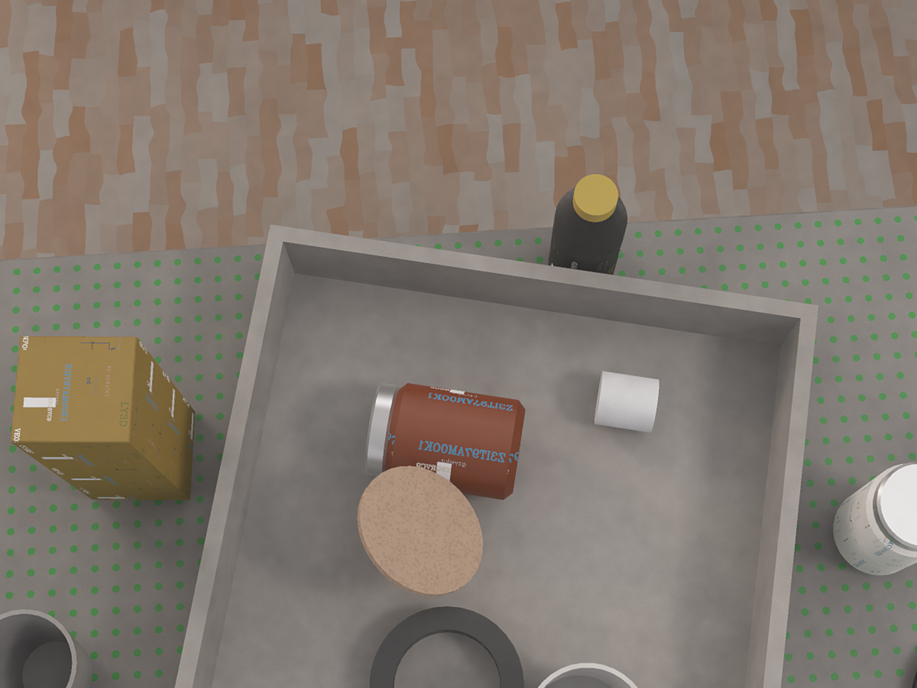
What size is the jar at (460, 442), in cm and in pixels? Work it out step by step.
Physical span: about 10.7 cm
Endpoints: (368, 428), (519, 451)
Span in the image = sqrt((519 - 368)^2 + (451 - 428)^2) = 153 px
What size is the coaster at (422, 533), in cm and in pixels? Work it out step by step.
Physical span: about 9.4 cm
Endpoints: (371, 482), (468, 579)
Span in the image = sqrt((468 - 371)^2 + (579 - 482)^2) = 137 px
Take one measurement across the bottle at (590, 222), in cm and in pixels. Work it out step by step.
Physical span: about 5.0 cm
Endpoints: (555, 217), (626, 227)
Span in the image = sqrt((626 - 555)^2 + (227 - 217)^2) = 72 px
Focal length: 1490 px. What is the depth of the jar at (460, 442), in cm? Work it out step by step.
Distance = focal length * physical span / span in the image = 1490 * 10.7 / 153 = 104.2 cm
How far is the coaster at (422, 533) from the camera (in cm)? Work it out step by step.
Distance = focal length * physical span / span in the image = 1490 * 9.4 / 137 = 102.2 cm
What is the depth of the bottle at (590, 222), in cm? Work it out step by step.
Distance = focal length * physical span / span in the image = 1490 * 5.0 / 72 = 103.5 cm
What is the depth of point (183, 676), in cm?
100.0
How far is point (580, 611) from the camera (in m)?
1.080
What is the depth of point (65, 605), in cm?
108.8
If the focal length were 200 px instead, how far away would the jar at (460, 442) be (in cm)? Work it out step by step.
Distance = focal length * physical span / span in the image = 200 * 10.7 / 153 = 14.0 cm
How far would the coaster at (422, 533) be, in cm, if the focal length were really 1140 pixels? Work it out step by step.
Distance = focal length * physical span / span in the image = 1140 * 9.4 / 137 = 78.2 cm
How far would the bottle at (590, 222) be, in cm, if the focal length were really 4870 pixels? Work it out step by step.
Distance = focal length * physical span / span in the image = 4870 * 5.0 / 72 = 338.2 cm
